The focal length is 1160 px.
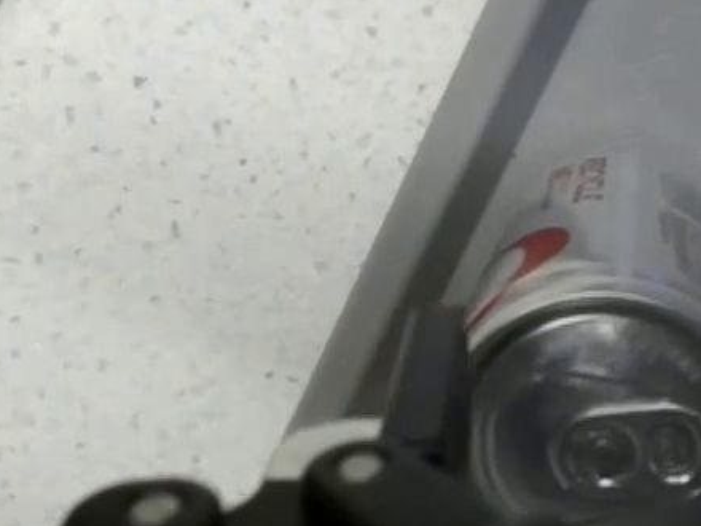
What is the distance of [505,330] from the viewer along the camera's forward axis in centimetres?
17.8

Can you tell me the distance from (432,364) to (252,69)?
0.16m

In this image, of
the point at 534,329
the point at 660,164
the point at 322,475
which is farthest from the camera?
the point at 660,164

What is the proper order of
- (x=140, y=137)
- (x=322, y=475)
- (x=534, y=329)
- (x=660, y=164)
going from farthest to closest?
(x=140, y=137) → (x=660, y=164) → (x=534, y=329) → (x=322, y=475)

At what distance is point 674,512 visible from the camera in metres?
0.18

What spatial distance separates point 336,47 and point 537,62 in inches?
1.94

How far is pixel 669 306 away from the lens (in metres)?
0.17

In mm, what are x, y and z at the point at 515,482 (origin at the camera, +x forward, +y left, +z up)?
(183, -26, -35)

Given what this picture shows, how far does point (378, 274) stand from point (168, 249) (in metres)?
0.06

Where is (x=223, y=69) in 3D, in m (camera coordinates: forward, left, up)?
(0.288, 0.029, 0.047)

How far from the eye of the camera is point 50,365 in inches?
12.60

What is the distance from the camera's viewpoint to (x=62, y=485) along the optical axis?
0.33 meters

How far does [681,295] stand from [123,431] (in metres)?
0.19

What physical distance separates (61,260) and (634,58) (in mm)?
152

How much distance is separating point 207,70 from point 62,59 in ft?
0.12

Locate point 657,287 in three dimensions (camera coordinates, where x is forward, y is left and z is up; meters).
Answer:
(0.174, -0.047, -0.004)

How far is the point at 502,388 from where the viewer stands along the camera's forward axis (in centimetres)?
18.0

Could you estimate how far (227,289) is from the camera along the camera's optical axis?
0.30 meters

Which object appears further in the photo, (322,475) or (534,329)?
(534,329)

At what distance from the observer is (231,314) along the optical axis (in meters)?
0.31

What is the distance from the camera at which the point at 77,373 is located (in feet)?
1.05

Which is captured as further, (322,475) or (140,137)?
(140,137)
